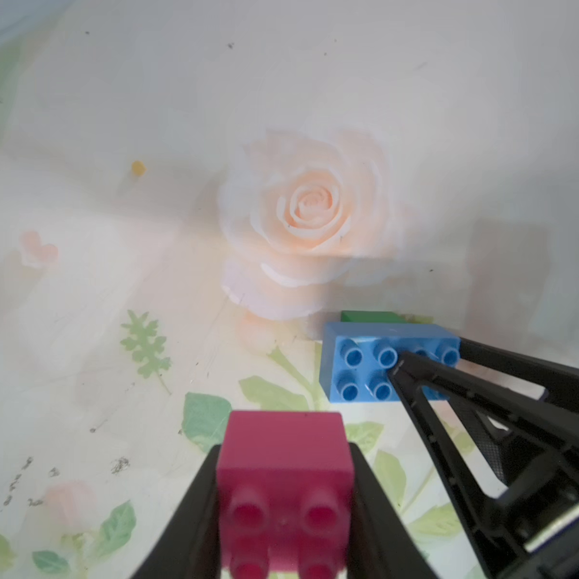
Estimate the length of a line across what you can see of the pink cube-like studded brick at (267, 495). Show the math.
Physical span ≈ 3.0 cm
Edges: (219, 495), (351, 495)
Apparent span = 351 - 219 = 132 px
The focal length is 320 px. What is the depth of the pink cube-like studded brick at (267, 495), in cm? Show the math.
Depth = focal length · physical span / apparent span = 320 · 3.0 / 132 = 7.3 cm
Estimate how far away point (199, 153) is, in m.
0.161
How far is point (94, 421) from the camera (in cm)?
17.7
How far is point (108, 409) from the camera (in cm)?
17.7
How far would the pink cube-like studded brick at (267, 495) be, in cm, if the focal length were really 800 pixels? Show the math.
Depth = focal length · physical span / apparent span = 800 · 3.0 / 132 = 18.2 cm
